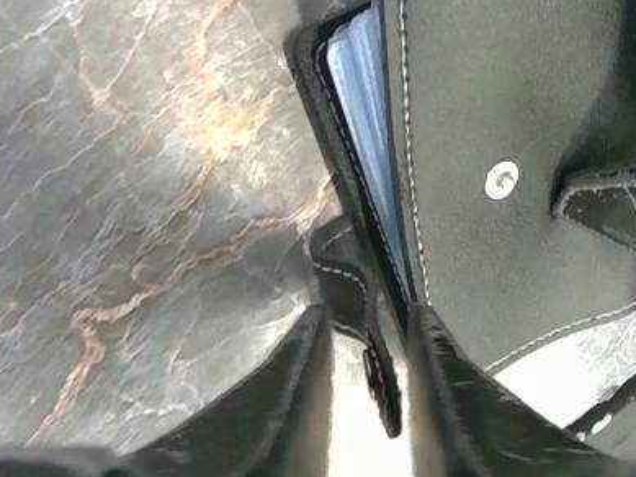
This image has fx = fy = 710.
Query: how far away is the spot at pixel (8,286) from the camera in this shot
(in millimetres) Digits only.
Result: 130
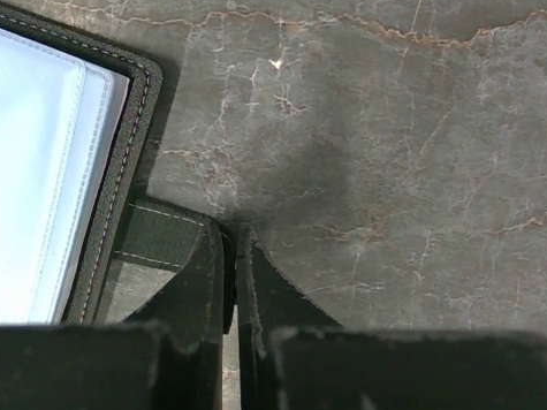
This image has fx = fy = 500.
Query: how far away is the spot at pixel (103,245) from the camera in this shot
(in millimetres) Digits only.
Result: 149
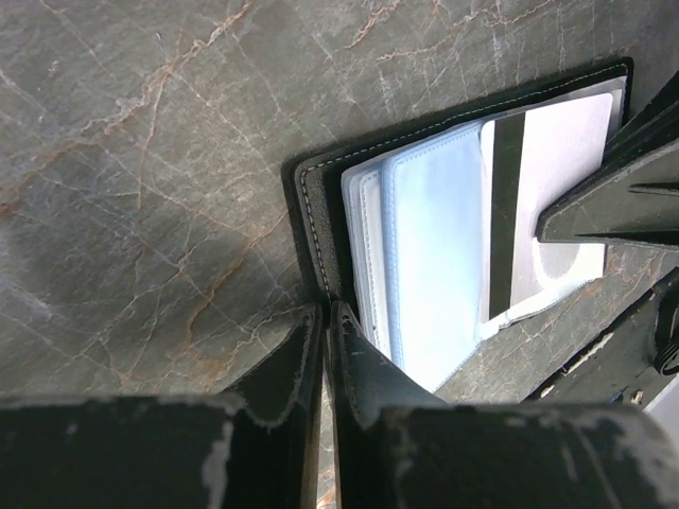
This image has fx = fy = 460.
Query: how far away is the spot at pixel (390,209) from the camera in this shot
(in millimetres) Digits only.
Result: 138
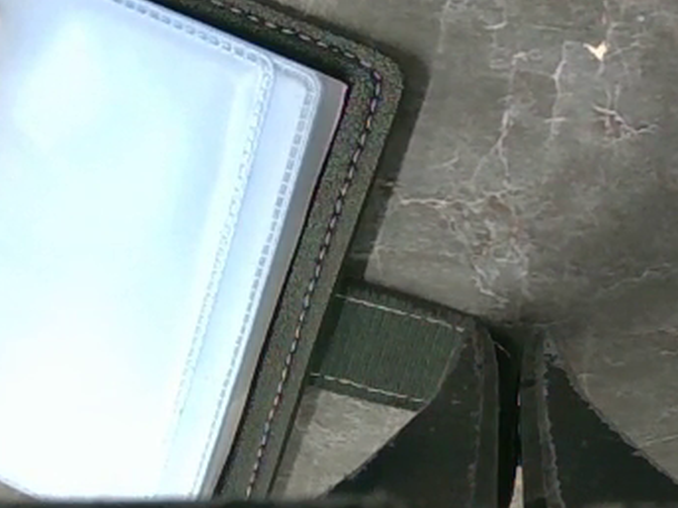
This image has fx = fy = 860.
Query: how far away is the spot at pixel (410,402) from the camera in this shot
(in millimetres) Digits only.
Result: 158
